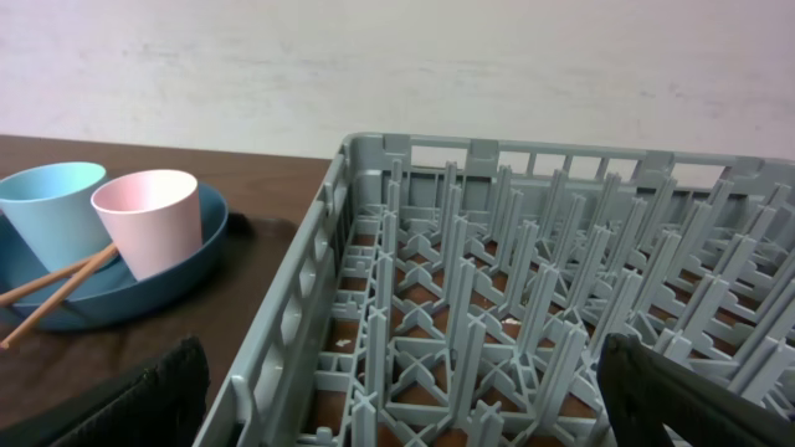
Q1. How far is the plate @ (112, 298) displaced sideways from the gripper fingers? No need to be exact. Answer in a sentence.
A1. The left/right gap between the gripper fingers and the plate @ (112, 298) measures 0.20 metres left.

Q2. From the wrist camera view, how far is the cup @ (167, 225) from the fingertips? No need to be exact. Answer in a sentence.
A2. The gap from the gripper tips to the cup @ (167, 225) is around 0.28 metres.

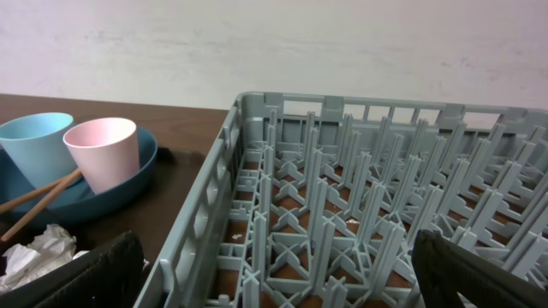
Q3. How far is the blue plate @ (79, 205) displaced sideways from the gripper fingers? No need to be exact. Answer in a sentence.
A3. The left/right gap between the gripper fingers and the blue plate @ (79, 205) measures 0.20 metres left.

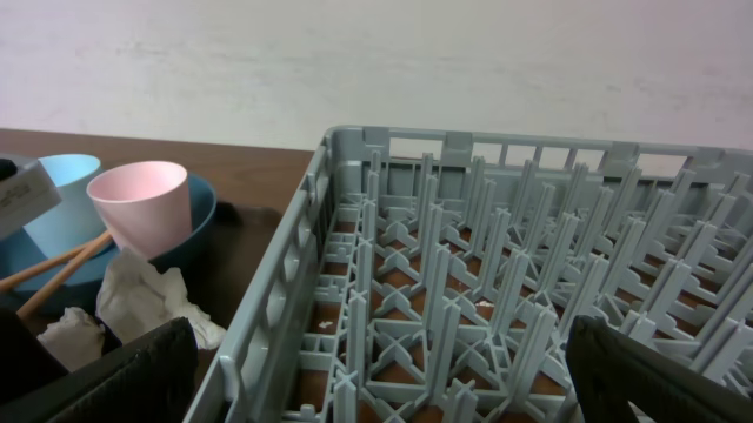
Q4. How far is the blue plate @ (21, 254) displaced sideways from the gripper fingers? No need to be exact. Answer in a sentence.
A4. The left/right gap between the gripper fingers and the blue plate @ (21, 254) measures 0.33 metres left.

